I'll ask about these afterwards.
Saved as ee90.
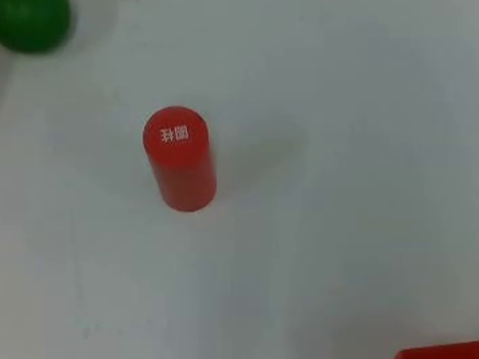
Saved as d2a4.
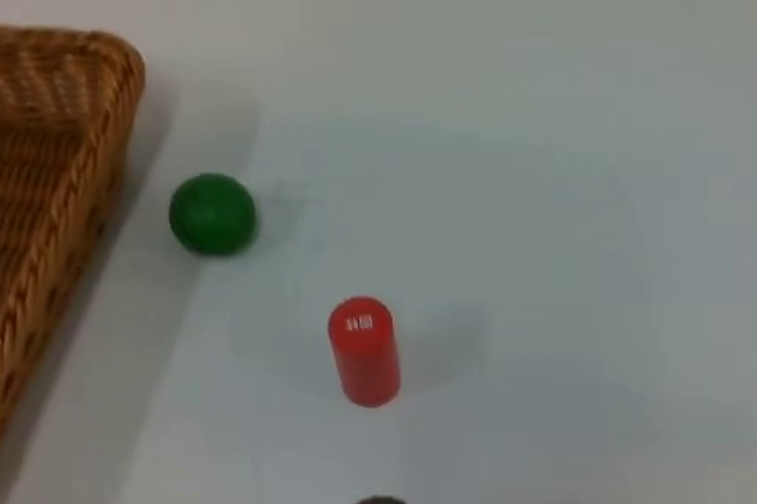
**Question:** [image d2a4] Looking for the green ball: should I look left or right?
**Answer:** left

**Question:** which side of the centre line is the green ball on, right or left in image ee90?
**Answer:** left

